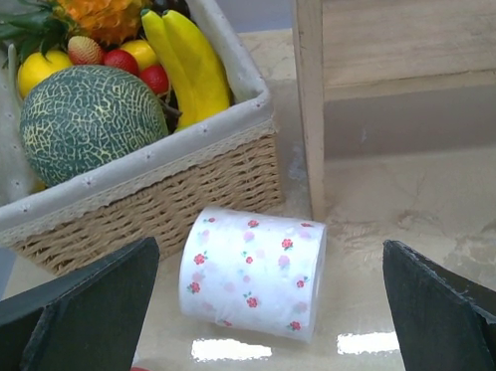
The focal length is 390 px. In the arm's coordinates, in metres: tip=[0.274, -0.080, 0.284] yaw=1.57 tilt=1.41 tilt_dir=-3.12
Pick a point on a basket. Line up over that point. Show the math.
Basket: pixel (218, 162)
Spot straight below the gripper: (305, 361)
Error right in the picture ≈ -0.070 m
Error up in the picture ≈ 0.151 m
Picture right, in the arm's axes = (cos(yaw), sin(yaw)) = (cos(1.57), sin(1.57)) = (0.001, 1.000)
Picture up, in the arm's axes = (-sin(yaw), cos(yaw)) = (-1.000, 0.001)
Move = error right · picture right + error up · picture up = -0.070 · (0.001, 1.000) + 0.151 · (-1.000, 0.001) = (-0.151, -0.070) m
New position = tip + move = (0.274, -0.080) + (-0.151, -0.070) = (0.123, -0.150) m
Length of the move = √((-0.151)² + (-0.070)²) = 0.166 m
Already lined up (within 0.02 m)? 0.166 ≥ 0.02, so no
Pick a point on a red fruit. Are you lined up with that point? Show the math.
Red fruit: pixel (119, 58)
Spot straight below the gripper: (305, 361)
Error right in the picture ≈ -0.199 m
Error up in the picture ≈ 0.302 m
Picture right, in the arm's axes = (cos(yaw), sin(yaw)) = (cos(1.57), sin(1.57)) = (0.001, 1.000)
Picture up, in the arm's axes = (-sin(yaw), cos(yaw)) = (-1.000, 0.001)
Move = error right · picture right + error up · picture up = -0.199 · (0.001, 1.000) + 0.302 · (-1.000, 0.001) = (-0.302, -0.199) m
New position = tip + move = (0.274, -0.080) + (-0.302, -0.199) = (-0.028, -0.279) m
Length of the move = √((-0.302)² + (-0.199)²) = 0.362 m
Lined up (within 0.02 m)? 0.362 ≥ 0.02, so no
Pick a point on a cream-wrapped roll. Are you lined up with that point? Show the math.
Cream-wrapped roll: pixel (251, 268)
Spot straight below the gripper: (305, 361)
Error right in the picture ≈ -0.038 m
Error up in the picture ≈ 0.057 m
Picture right, in the arm's axes = (cos(yaw), sin(yaw)) = (cos(1.57), sin(1.57)) = (0.001, 1.000)
Picture up, in the arm's axes = (-sin(yaw), cos(yaw)) = (-1.000, 0.001)
Move = error right · picture right + error up · picture up = -0.038 · (0.001, 1.000) + 0.057 · (-1.000, 0.001) = (-0.057, -0.038) m
New position = tip + move = (0.274, -0.080) + (-0.057, -0.038) = (0.217, -0.118) m
Length of the move = √((-0.057)² + (-0.038)²) = 0.069 m
Lined up (within 0.02 m)? 0.069 ≥ 0.02, so no
